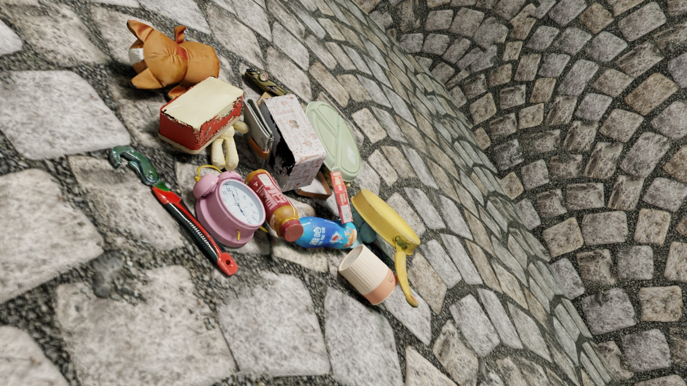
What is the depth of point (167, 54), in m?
0.872
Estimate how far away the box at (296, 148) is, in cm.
111.7
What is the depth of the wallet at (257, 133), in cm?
102.7
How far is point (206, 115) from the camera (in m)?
0.872
